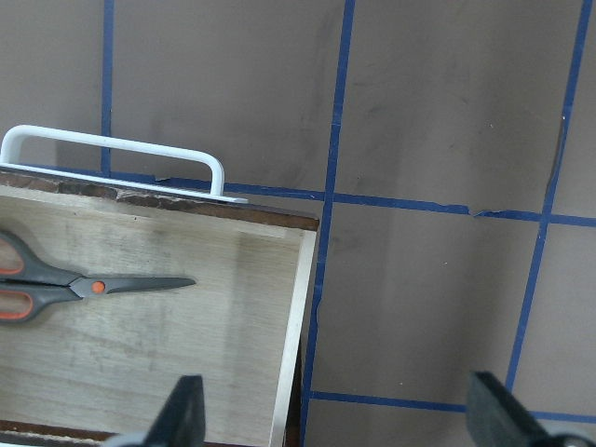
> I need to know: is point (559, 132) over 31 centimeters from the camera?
Yes.
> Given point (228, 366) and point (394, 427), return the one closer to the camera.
Point (228, 366).
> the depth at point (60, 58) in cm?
Approx. 44.6 centimeters.
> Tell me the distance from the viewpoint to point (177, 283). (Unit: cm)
Approx. 35.2 centimeters.
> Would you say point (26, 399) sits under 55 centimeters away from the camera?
Yes.
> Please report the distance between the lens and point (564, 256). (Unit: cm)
Approx. 47.8 centimeters.
